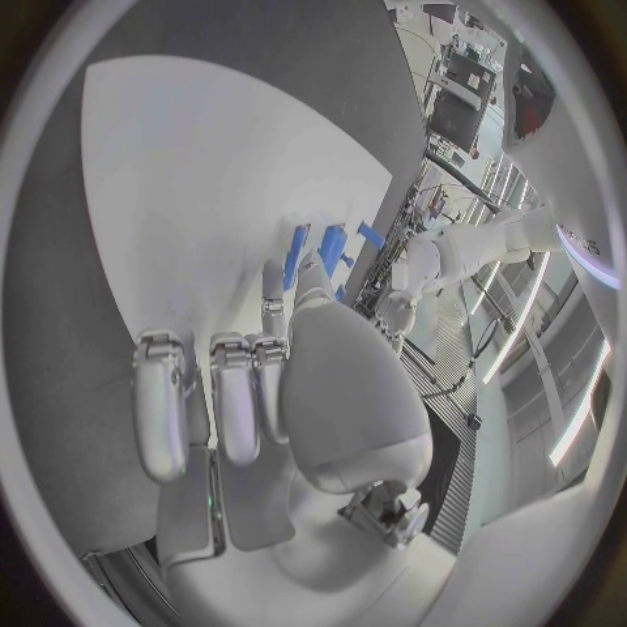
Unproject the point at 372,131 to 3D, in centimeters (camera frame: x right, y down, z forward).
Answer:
(7.7, -17.0, 15.6)

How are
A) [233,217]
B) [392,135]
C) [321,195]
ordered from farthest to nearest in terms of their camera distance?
[392,135] > [321,195] > [233,217]

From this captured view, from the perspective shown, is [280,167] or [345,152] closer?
[280,167]

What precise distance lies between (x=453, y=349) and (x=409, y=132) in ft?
8.111

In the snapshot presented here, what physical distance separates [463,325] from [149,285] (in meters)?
3.422

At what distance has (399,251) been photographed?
0.740 meters

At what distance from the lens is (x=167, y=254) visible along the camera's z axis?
70 mm

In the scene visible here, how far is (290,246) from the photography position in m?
0.153

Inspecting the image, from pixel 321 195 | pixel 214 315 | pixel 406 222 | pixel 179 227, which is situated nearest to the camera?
pixel 179 227

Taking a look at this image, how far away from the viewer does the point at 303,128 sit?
0.304 ft

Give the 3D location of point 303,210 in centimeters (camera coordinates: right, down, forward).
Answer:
(-0.3, -7.0, 14.2)

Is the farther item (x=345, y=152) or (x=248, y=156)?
(x=345, y=152)

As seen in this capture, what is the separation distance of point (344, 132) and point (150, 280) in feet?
0.560

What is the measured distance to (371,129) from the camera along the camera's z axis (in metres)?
0.153

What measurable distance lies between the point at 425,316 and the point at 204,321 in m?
1.068

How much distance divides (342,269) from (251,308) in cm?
21.4

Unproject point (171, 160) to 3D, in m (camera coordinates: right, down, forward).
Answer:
(-0.056, -0.051, 0.050)

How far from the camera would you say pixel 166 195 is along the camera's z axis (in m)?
0.056

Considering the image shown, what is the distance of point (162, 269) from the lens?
72 mm

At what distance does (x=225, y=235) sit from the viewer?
95 mm

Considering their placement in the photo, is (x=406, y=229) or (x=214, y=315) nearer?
(x=214, y=315)

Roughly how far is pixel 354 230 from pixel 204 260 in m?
0.233

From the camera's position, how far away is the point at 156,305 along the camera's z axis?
7.7cm
